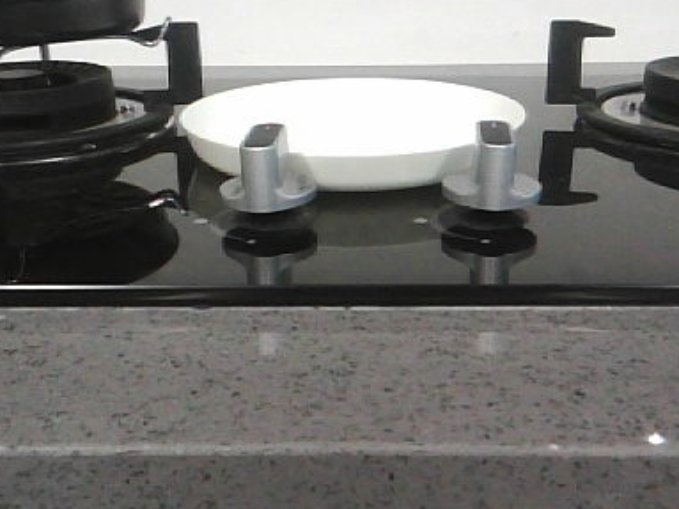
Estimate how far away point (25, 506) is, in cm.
24.1
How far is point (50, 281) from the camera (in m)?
0.496
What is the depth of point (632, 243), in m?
0.842
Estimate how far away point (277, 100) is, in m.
0.540
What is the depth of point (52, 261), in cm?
49.6
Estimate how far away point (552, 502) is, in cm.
23.7
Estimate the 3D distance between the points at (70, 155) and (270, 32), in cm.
36.1
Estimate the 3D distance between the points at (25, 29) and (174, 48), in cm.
10.0
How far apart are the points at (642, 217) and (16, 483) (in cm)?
71.2
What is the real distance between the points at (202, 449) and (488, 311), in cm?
12.1
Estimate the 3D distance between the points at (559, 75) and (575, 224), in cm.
32.1
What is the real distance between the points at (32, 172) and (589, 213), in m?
0.543
